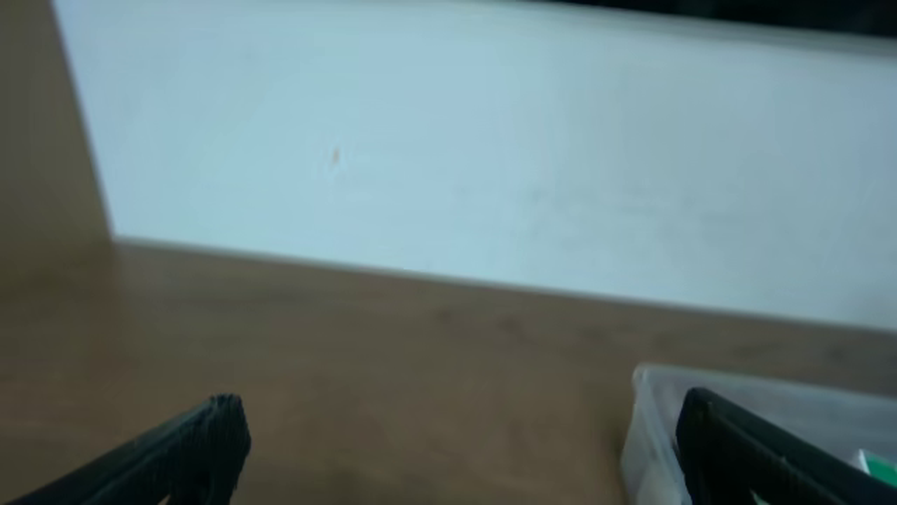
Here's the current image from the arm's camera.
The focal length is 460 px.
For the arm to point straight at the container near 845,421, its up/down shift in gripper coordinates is 21 centimeters down.
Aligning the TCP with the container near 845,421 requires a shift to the right.
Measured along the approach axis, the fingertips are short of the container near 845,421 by 20 centimeters.
